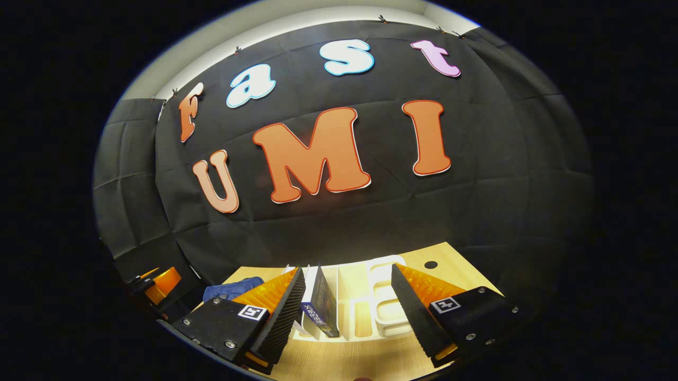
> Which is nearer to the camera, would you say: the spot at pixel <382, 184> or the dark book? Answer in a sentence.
That would be the dark book.
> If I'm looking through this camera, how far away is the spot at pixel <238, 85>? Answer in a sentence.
I'd estimate 17.8 inches.
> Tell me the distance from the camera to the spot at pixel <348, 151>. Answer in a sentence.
It's about 21.1 inches away.
